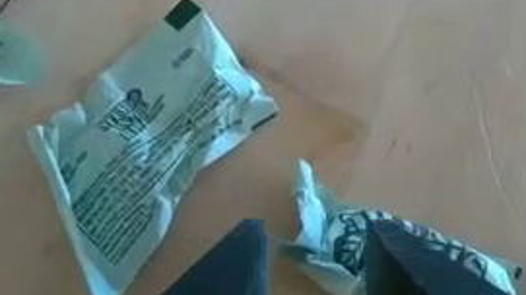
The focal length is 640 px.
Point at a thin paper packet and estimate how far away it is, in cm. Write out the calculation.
Position in the image: (177, 103)
Edge pixels: (65, 223), (243, 70)
Size in pixels = sqrt((243 - 65)^2 + (223 - 70)^2) = 235 px
Actual size: about 4.5 cm
Depth = focal length * actual size / size in pixels = 640 * 4.5 / 235 = 12.3 cm
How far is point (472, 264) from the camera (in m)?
0.120
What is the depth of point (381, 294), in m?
0.096
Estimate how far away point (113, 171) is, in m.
0.114
